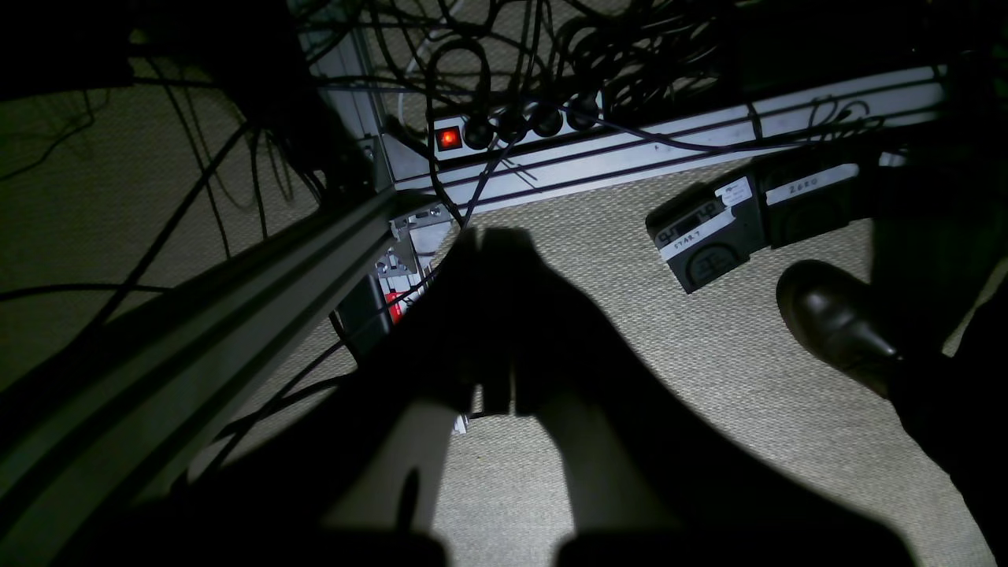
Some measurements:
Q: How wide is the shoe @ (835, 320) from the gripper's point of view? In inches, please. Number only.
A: 5.1
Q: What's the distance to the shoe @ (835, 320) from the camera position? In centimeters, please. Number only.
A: 61.6
